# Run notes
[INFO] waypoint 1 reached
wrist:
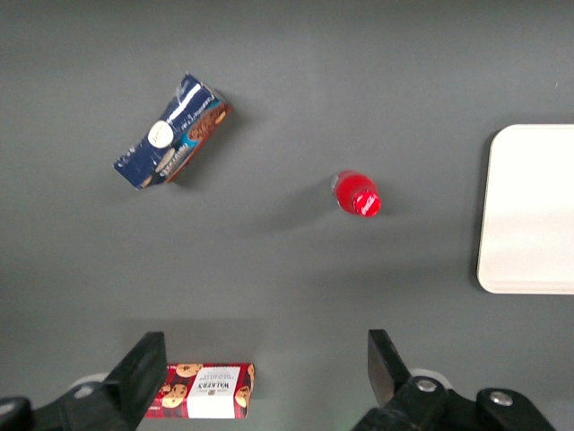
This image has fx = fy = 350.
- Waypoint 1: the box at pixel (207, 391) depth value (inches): 22.4
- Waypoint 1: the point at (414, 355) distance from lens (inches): 24.3
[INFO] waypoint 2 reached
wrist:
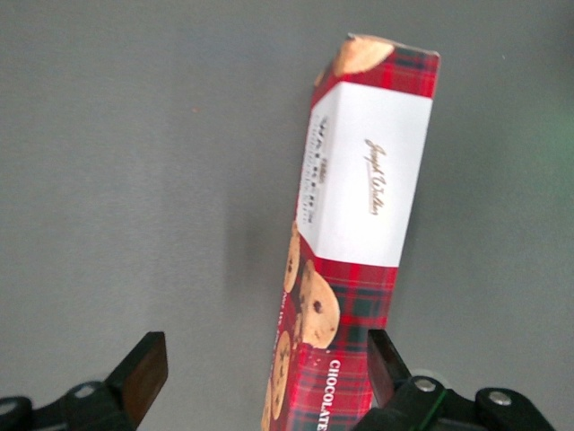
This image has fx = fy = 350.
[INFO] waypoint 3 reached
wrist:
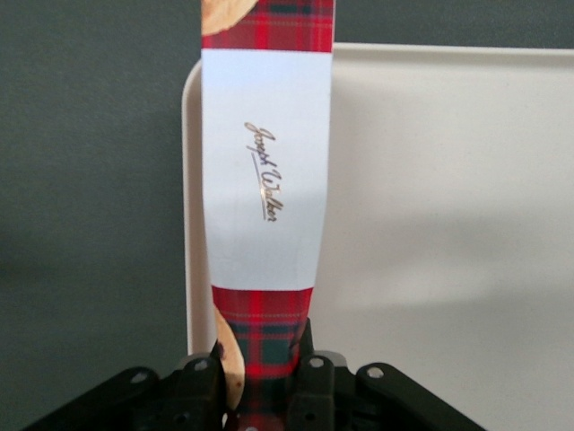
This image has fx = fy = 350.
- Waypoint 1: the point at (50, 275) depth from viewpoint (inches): 23.2
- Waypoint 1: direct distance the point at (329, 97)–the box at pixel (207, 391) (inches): 19.9
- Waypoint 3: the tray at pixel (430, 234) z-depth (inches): 8.3
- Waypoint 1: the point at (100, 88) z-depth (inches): 20.1
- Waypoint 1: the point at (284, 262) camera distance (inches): 22.9
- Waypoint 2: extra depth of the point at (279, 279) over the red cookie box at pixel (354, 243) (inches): 3.7
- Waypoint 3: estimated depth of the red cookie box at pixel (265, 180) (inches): 4.1
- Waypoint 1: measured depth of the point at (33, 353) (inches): 24.6
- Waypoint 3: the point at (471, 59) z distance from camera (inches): 7.5
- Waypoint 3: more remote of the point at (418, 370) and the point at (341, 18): point at (418, 370)
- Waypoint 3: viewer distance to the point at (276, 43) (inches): 3.8
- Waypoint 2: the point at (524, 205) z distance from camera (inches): 9.6
